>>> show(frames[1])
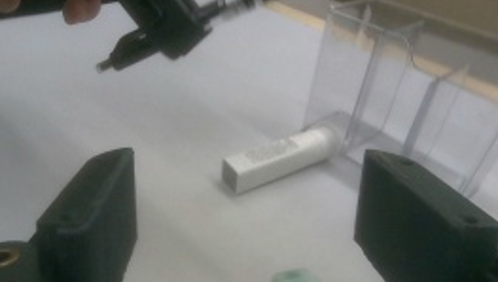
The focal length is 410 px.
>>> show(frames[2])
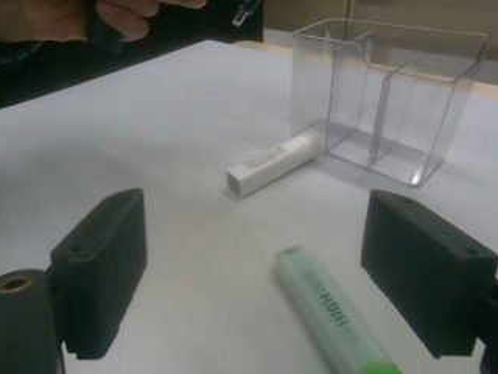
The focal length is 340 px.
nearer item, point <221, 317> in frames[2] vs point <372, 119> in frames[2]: Point <221, 317> in frames[2]
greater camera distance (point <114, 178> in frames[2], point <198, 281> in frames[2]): Point <114, 178> in frames[2]
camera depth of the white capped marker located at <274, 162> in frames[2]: 27.7 cm
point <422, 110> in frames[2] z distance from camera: 24.1 cm
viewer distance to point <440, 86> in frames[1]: 25.3 cm
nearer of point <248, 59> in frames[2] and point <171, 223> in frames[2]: Point <171, 223> in frames[2]
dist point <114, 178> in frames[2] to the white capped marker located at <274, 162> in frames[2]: 14.6 cm
